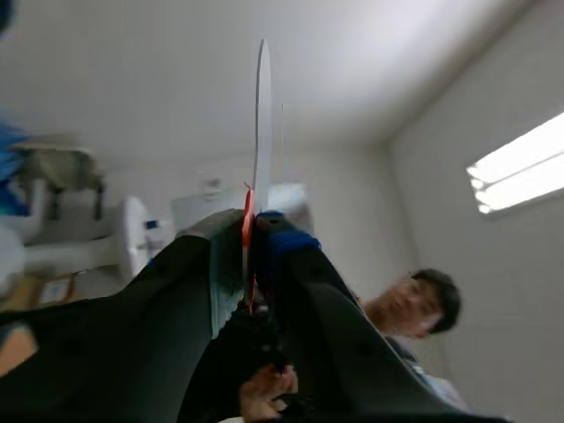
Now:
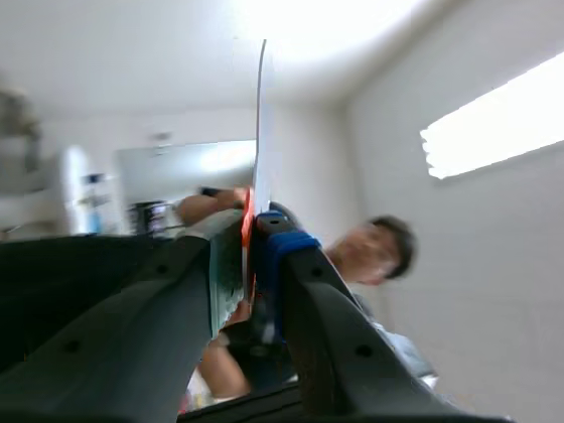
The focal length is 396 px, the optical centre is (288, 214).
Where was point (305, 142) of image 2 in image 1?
[349, 183]
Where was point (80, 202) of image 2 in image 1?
[138, 247]
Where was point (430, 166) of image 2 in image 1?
[480, 203]
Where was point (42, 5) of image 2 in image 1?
[110, 77]
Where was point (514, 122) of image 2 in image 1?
[561, 156]
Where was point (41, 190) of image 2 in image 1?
[105, 237]
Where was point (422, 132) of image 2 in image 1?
[469, 169]
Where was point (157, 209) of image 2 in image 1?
hidden
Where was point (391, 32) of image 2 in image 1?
[428, 75]
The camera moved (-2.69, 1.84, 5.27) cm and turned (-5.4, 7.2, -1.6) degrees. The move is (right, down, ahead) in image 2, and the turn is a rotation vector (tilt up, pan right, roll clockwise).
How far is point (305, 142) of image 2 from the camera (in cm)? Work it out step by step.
Match in image 1: (349, 183)
Lens distortion: small
With the camera's turn undone = (349, 183) rotated by (5.4, -7.2, 1.6) degrees = (301, 147)
Disparity in y = 147 - 142 = 5 px, too small to triangulate
Depth by eye ≈ 261.0 cm
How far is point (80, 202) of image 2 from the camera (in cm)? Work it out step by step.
Match in image 1: (138, 247)
Lens distortion: small
With the camera's turn undone = (138, 247) rotated by (5.4, -7.2, 1.6) degrees = (78, 205)
Disparity in y = 205 - 202 = 3 px, too small to triangulate
Depth by eye ≈ 206.6 cm
